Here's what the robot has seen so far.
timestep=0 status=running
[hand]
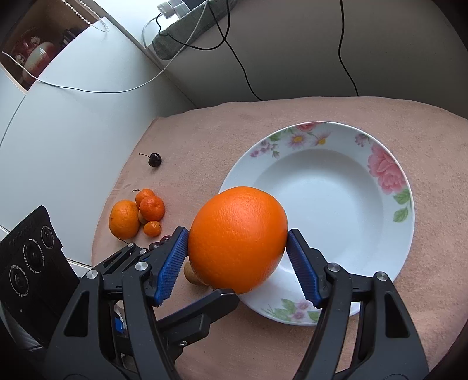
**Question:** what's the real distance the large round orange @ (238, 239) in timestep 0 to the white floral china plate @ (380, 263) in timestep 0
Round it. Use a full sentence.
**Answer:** Taking depth into account, the large round orange @ (238, 239) in timestep 0 and the white floral china plate @ (380, 263) in timestep 0 are 11 centimetres apart.

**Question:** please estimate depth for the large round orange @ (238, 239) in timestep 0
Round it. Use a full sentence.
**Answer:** In camera coordinates, the large round orange @ (238, 239) in timestep 0 has a depth of 9 centimetres.

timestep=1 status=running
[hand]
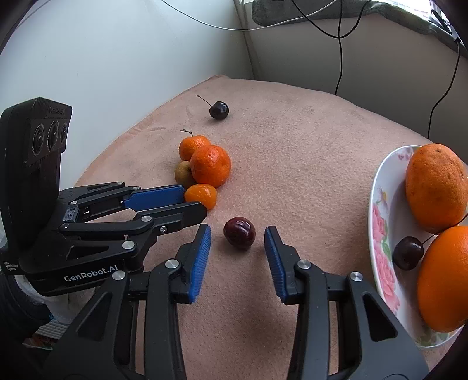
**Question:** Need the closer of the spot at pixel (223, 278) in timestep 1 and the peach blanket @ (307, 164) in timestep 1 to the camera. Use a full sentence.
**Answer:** Of the spot at pixel (223, 278) in timestep 1 and the peach blanket @ (307, 164) in timestep 1, the camera is closer to the spot at pixel (223, 278) in timestep 1.

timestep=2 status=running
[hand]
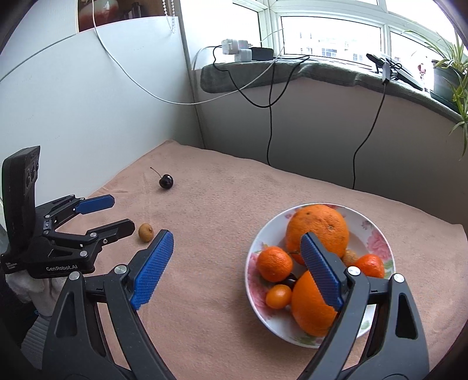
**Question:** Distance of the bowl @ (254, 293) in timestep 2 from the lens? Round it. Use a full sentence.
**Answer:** The camera is separated from the bowl @ (254, 293) in timestep 2 by 15 centimetres.

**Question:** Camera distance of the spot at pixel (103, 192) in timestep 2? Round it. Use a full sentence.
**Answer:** The camera sees the spot at pixel (103, 192) in timestep 2 at a depth of 34 centimetres.

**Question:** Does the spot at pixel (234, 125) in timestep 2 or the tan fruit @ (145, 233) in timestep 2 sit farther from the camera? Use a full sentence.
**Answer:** Between the spot at pixel (234, 125) in timestep 2 and the tan fruit @ (145, 233) in timestep 2, the one lying at greater depth is the spot at pixel (234, 125) in timestep 2.

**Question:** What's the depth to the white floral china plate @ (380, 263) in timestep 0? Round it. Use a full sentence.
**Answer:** The distance from the camera to the white floral china plate @ (380, 263) in timestep 0 is 9 centimetres.

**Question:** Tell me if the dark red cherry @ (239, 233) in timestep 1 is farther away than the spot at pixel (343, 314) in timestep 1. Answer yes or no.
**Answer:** Yes.

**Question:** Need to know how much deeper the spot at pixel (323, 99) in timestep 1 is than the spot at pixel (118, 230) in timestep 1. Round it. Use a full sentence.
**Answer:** Depth-wise, the spot at pixel (323, 99) in timestep 1 exceeds the spot at pixel (118, 230) in timestep 1 by 14 centimetres.

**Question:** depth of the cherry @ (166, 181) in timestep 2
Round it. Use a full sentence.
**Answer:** The cherry @ (166, 181) in timestep 2 is at a depth of 33 centimetres.

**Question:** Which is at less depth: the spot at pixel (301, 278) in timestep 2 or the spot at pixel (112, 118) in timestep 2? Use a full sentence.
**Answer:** Between the spot at pixel (112, 118) in timestep 2 and the spot at pixel (301, 278) in timestep 2, the nearer to the camera turns out to be the spot at pixel (301, 278) in timestep 2.

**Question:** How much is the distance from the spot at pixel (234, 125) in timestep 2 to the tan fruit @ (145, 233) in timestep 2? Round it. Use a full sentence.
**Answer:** The Euclidean distance from the spot at pixel (234, 125) in timestep 2 to the tan fruit @ (145, 233) in timestep 2 measures 38 centimetres.

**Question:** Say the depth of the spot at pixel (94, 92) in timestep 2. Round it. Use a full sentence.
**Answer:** From the lens, the spot at pixel (94, 92) in timestep 2 is about 26 centimetres away.

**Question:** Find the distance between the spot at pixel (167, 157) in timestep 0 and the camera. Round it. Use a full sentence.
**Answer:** The spot at pixel (167, 157) in timestep 0 is at a depth of 33 centimetres.

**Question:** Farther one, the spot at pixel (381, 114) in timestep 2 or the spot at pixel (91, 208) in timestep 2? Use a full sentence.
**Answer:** Depth comparison of the spot at pixel (381, 114) in timestep 2 and the spot at pixel (91, 208) in timestep 2: the farther is the spot at pixel (381, 114) in timestep 2.

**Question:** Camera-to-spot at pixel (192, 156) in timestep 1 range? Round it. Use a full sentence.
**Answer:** The depth of the spot at pixel (192, 156) in timestep 1 is 17 centimetres.

